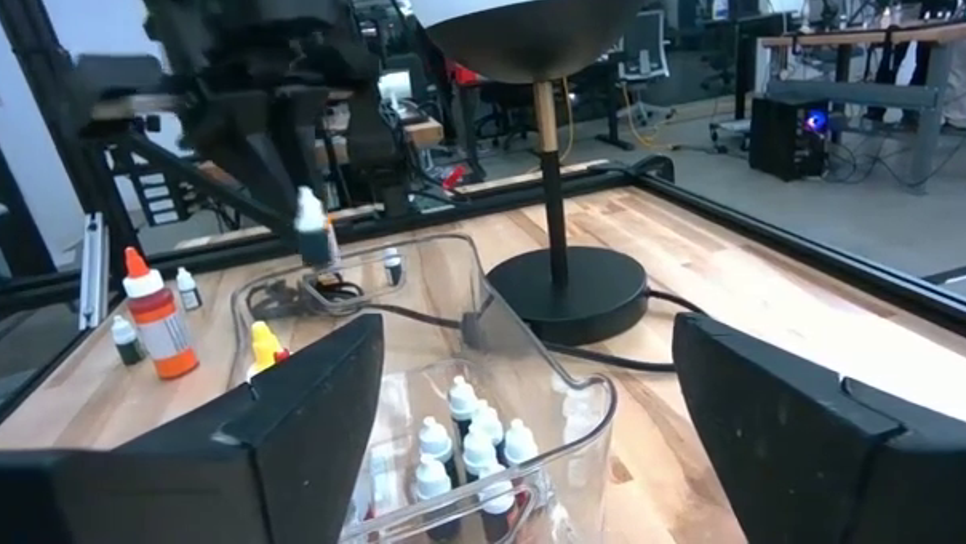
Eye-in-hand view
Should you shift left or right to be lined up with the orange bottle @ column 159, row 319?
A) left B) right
A)
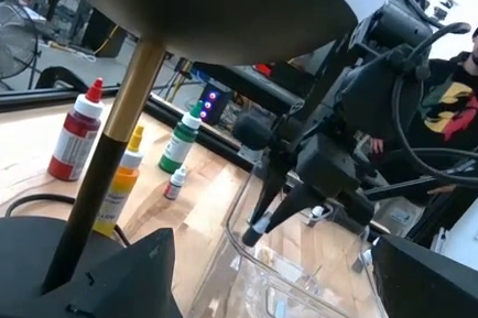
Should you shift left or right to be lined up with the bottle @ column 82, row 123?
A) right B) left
B)
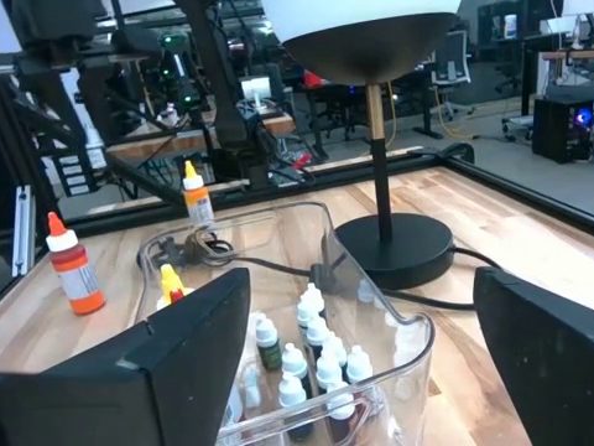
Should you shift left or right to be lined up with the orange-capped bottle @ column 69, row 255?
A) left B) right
A)
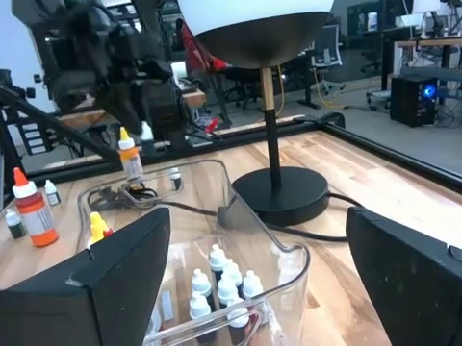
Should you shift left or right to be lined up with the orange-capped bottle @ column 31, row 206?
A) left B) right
A)
